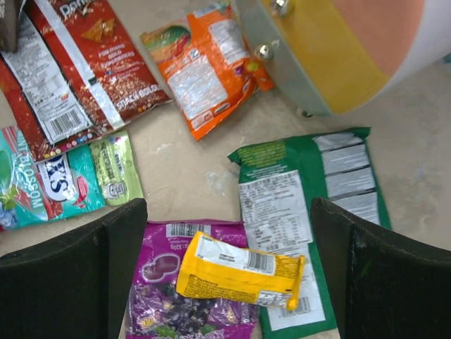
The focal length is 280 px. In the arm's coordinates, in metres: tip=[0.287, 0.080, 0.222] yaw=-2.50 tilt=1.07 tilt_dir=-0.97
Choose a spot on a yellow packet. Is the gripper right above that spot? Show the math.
Yellow packet: pixel (216, 270)
Going straight down, the gripper lands at: (217, 213)
Gap right in the image ≈ -0.003 m
Gap up in the image ≈ -0.056 m
Image right, in the arm's axes = (cos(yaw), sin(yaw)) = (cos(-2.50), sin(-2.50)) = (-0.801, -0.598)
Image up, in the arm's axes = (-sin(yaw), cos(yaw)) = (0.598, -0.801)
Move = gap right × image right + gap up × image up = -0.003 × (-0.801, -0.598) + (-0.056) × (0.598, -0.801) = (-0.031, 0.047) m
Target = tip + move = (0.287, 0.080) + (-0.031, 0.047) = (0.256, 0.127) m
Distance to move = √((-0.031)² + 0.047²) = 0.056 m
Lined up (within 0.02 m)? 0.056 ≥ 0.02, so no
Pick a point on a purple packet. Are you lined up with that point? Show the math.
Purple packet: pixel (160, 313)
Going straight down, the gripper lands at: (217, 213)
Gap right in the image ≈ -0.059 m
Gap up in the image ≈ -0.101 m
Image right, in the arm's axes = (cos(yaw), sin(yaw)) = (cos(-2.50), sin(-2.50)) = (-0.801, -0.598)
Image up, in the arm's axes = (-sin(yaw), cos(yaw)) = (0.598, -0.801)
Move = gap right × image right + gap up × image up = -0.059 × (-0.801, -0.598) + (-0.101) × (0.598, -0.801) = (-0.013, 0.116) m
Target = tip + move = (0.287, 0.080) + (-0.013, 0.116) = (0.274, 0.196) m
Distance to move = √((-0.013)² + 0.116²) = 0.117 m
Lined up (within 0.02 m)? 0.117 ≥ 0.02, so no
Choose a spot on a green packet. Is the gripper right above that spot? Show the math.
Green packet: pixel (118, 178)
Going straight down, the gripper lands at: (217, 213)
Gap right in the image ≈ -0.123 m
Gap up in the image ≈ 0.043 m
Image right, in the arm's axes = (cos(yaw), sin(yaw)) = (cos(-2.50), sin(-2.50)) = (-0.801, -0.598)
Image up, in the arm's axes = (-sin(yaw), cos(yaw)) = (0.598, -0.801)
Move = gap right × image right + gap up × image up = -0.123 × (-0.801, -0.598) + 0.043 × (0.598, -0.801) = (0.124, 0.039) m
Target = tip + move = (0.287, 0.080) + (0.124, 0.039) = (0.411, 0.119) m
Distance to move = √(0.124² + 0.039²) = 0.130 m
Lined up (within 0.02 m)? 0.130 ≥ 0.02, so no
